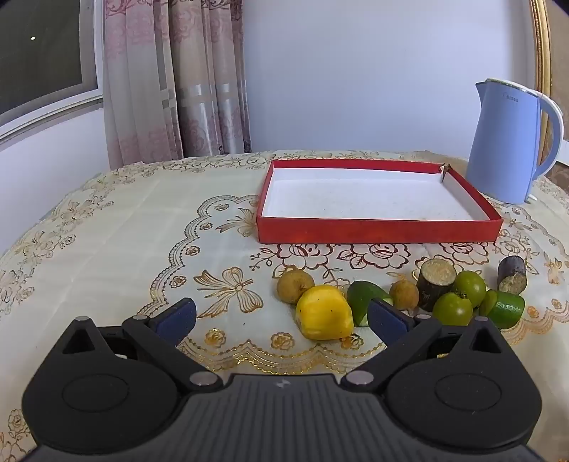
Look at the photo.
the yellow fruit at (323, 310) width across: 1.6 in
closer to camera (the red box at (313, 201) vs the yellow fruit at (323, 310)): the yellow fruit
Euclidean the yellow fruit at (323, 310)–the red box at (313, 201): 8.1 in
